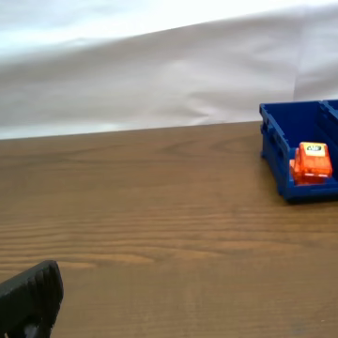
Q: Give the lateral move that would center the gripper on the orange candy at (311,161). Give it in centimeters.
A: 12.4 to the right
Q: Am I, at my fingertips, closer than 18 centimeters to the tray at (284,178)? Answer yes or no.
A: No
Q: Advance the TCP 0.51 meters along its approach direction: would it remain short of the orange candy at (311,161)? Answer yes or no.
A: No
